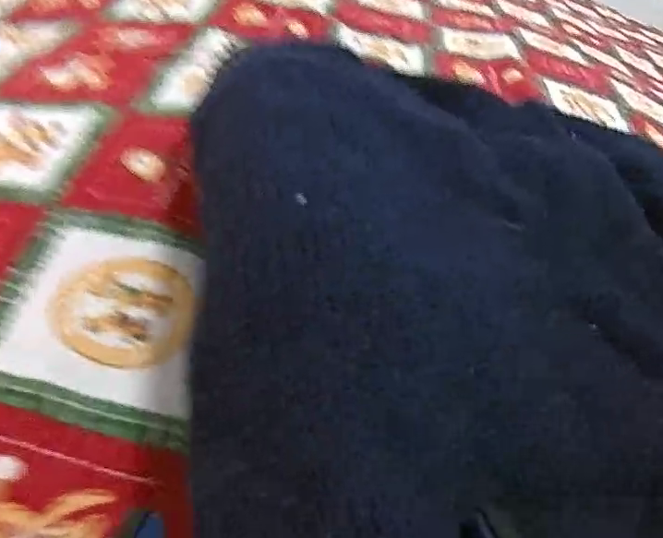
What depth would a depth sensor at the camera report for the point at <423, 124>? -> From the viewpoint of this photo, the point at <423, 124> is 20.0 cm away.
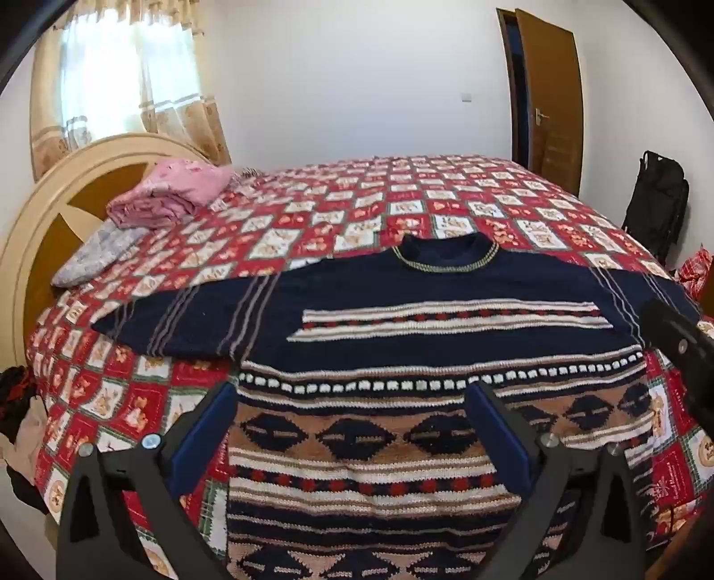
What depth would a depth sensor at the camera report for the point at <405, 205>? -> From the viewpoint of this photo, the point at <405, 205> is 60.5 cm away.
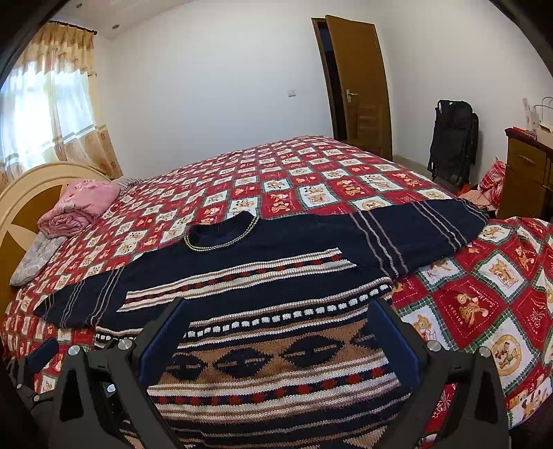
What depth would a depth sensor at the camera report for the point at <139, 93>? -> From the viewpoint of this photo, the point at <139, 93> is 147.8 cm away.
